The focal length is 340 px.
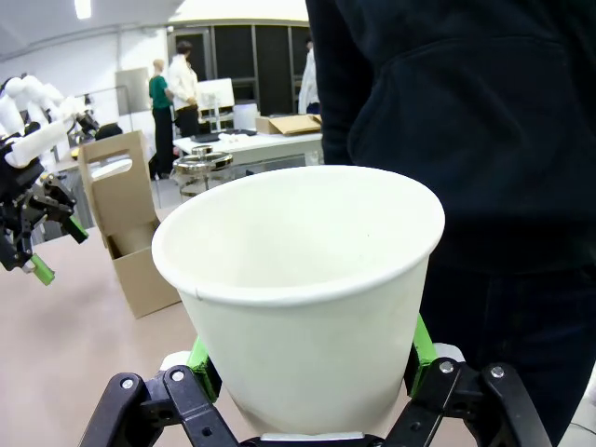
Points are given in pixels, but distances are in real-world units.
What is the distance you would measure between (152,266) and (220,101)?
485.1cm

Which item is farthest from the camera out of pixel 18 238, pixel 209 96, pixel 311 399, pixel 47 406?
pixel 209 96

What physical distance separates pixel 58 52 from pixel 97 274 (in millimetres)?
6067

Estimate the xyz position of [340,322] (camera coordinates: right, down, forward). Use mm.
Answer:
(9, 20, 70)

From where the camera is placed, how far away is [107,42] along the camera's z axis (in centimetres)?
464.1

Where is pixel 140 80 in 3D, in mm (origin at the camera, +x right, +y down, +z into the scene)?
(-2827, -2677, 5254)

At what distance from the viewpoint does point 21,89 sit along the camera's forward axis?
1359 millimetres

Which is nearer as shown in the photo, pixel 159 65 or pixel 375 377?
pixel 375 377

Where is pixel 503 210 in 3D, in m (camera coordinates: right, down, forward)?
(0.155, -0.014, 0.225)

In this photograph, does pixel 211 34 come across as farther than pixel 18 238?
Yes

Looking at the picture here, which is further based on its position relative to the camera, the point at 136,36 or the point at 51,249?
the point at 136,36

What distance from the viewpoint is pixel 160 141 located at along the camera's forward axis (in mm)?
4360

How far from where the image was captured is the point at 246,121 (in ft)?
14.750

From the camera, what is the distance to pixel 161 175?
4.259 metres

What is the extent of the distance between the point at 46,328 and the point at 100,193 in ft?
0.702

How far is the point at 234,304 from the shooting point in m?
0.068

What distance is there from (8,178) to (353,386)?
39.8 cm

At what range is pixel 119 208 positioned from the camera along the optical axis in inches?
17.18

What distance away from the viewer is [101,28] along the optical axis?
4.421 meters

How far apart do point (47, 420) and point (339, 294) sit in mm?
367

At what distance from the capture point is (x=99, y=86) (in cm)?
485.1

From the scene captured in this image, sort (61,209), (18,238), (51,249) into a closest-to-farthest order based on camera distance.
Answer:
1. (18,238)
2. (61,209)
3. (51,249)

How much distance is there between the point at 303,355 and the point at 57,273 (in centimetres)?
63.9
